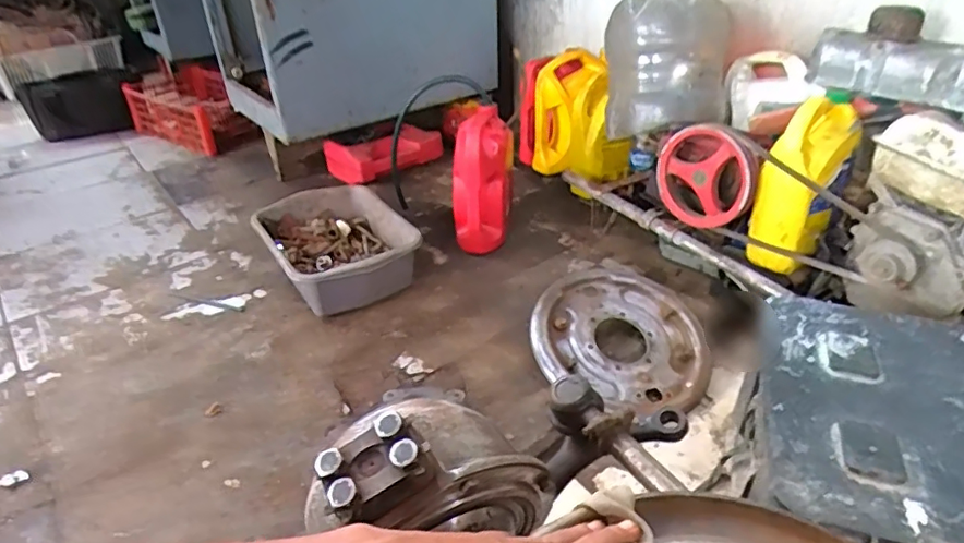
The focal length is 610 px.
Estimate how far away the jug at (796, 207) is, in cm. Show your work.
Opposite edges: (833, 101), (765, 268)
Physical size ≈ 30.9 cm
Apparent size = √((833 − 765)² + (268 − 101)²) = 180 px
Depth = focal length × physical size / apparent size = 610 × 30.9 / 180 = 104.7 cm
